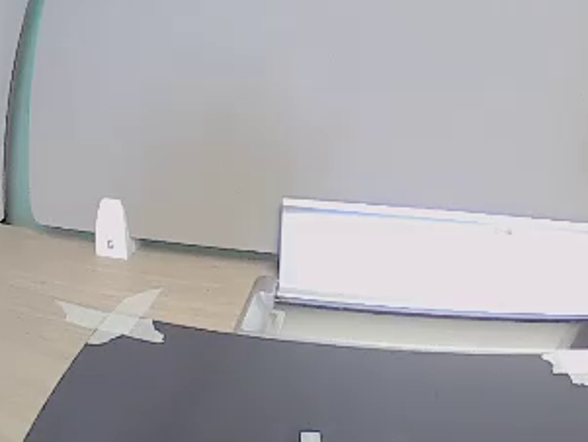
closest to lens, pixel (x=483, y=124) or pixel (x=2, y=218): Pixel (x=483, y=124)
pixel (x=301, y=263) distance from viewpoint: 0.51 m
pixel (x=508, y=180)/pixel (x=20, y=319) farther from lens: Pixel (x=508, y=180)
pixel (x=446, y=286) depth (from camera): 0.49 m
